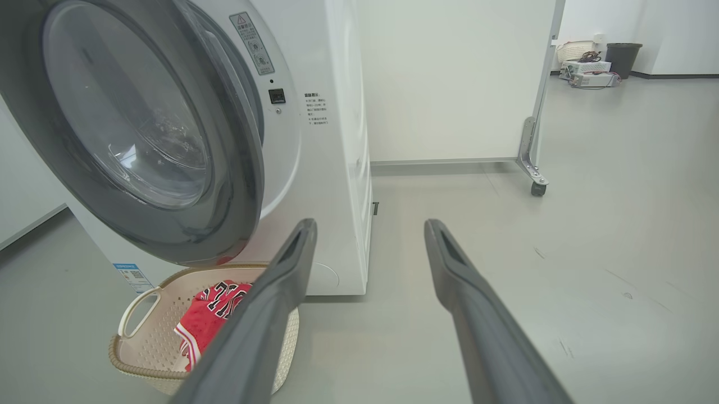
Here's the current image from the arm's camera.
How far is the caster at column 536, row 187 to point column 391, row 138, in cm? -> 51.6
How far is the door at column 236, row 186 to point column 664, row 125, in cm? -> 204.9
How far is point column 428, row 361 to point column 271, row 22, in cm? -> 58.9
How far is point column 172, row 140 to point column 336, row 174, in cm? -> 30.6
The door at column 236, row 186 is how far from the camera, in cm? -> 31.9
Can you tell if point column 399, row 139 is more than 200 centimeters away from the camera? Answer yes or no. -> no
